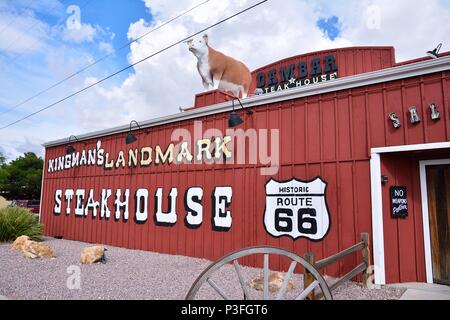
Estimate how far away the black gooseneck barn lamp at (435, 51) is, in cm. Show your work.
Opposite edges: (426, 54), (442, 43)
Actual size ≈ 36.5 cm
Size in the image = √((442 − 426)² + (54 − 43)²) = 19 px
Focal length ≈ 340 px
Depth = focal length × actual size / size in the image = 340 × 36.5 / 19 = 653.2 cm
